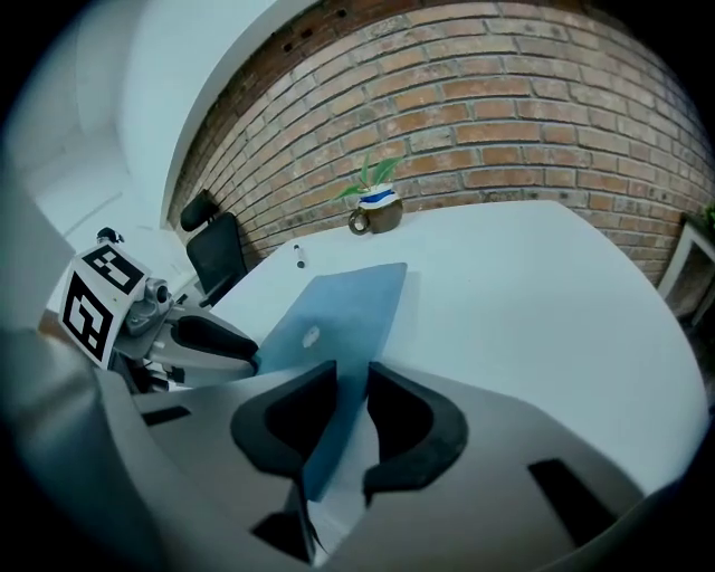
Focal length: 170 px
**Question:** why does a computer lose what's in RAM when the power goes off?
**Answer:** RAM is volatile, so it needs constant power to hold its data.

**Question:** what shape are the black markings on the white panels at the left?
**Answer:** They're blocky, square patterns made of straight edges.

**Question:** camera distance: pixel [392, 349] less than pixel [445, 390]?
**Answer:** No.

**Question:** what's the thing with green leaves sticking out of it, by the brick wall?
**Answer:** a brown pot or mug with a plant

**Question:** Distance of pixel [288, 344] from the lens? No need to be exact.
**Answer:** 158 mm.

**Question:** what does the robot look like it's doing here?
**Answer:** It looks like two grippers are handling a flat blue item at a white table.

